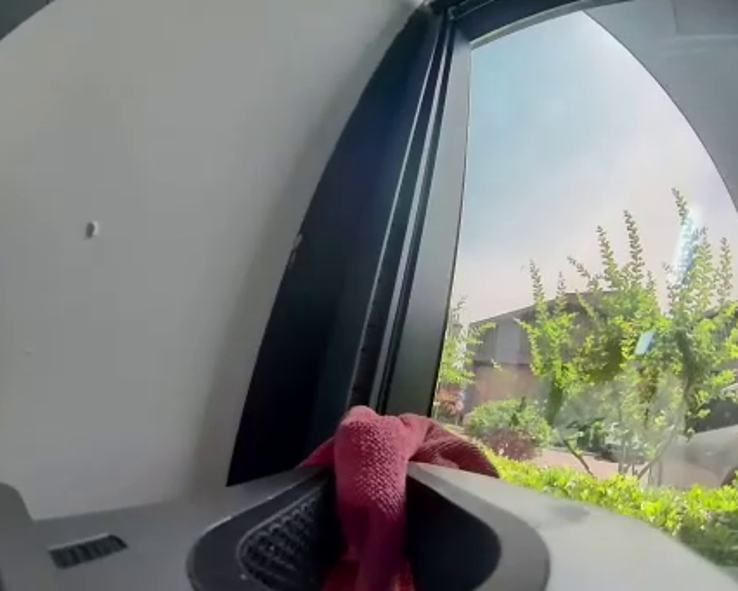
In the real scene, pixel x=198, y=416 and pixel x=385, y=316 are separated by 11.8 cm, point to point.
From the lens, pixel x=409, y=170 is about 20.0 cm away.
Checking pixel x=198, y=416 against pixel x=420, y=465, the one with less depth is pixel x=420, y=465.
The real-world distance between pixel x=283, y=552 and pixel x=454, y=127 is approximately 36.6 cm.
